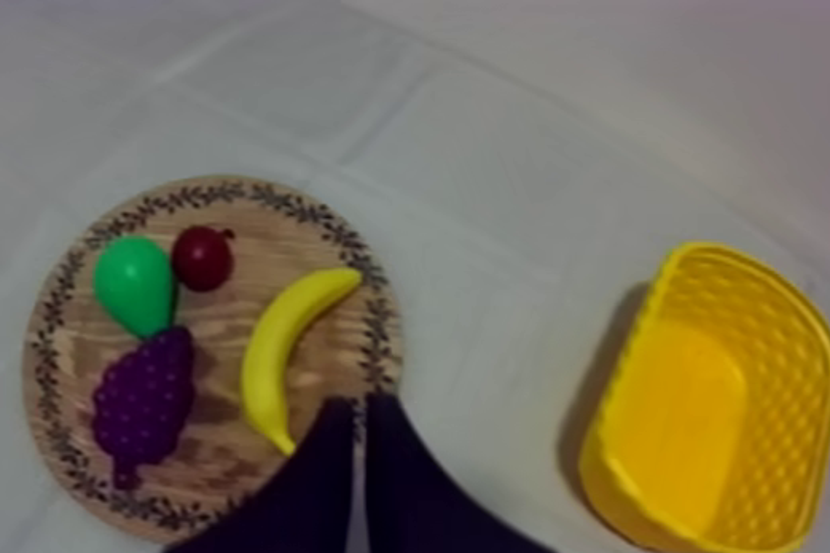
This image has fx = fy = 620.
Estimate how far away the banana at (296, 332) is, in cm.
45.1
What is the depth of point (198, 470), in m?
0.418
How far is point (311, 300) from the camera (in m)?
0.445
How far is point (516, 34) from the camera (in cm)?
58.4
